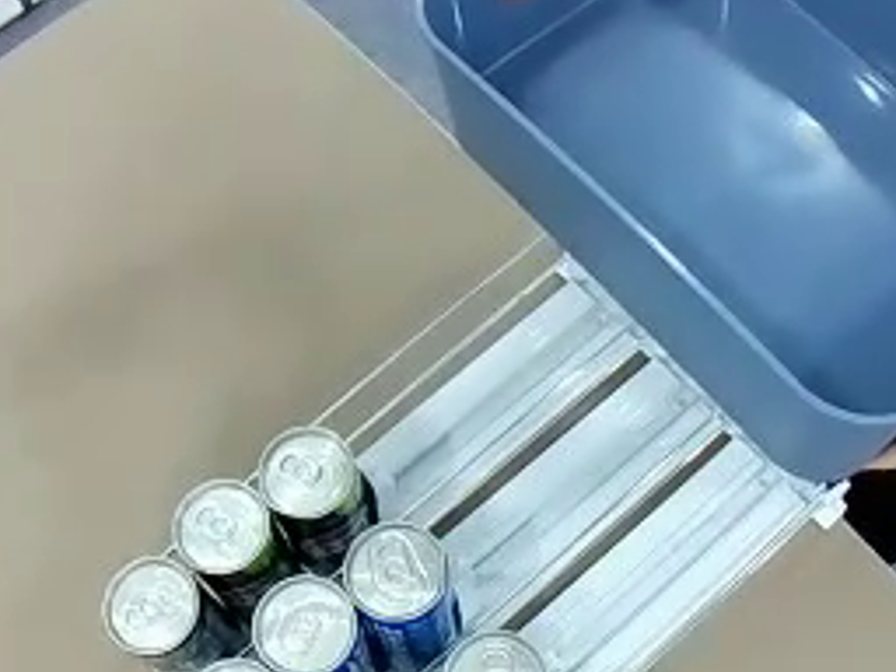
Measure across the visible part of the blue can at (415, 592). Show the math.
Real size ~ 4.6 cm
Edges: (361, 614), (449, 579)
Size in the image = sqrt((449 - 361)**2 + (614 - 579)**2) = 95 px
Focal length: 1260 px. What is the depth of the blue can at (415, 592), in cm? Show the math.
Distance from the camera = focal length * real size / size in the image = 1260 * 4.6 / 95 = 61.0 cm
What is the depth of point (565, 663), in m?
0.73
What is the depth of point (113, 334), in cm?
83.4
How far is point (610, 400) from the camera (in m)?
0.79
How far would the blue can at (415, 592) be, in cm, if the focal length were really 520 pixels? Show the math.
Distance from the camera = focal length * real size / size in the image = 520 * 4.6 / 95 = 25.2 cm
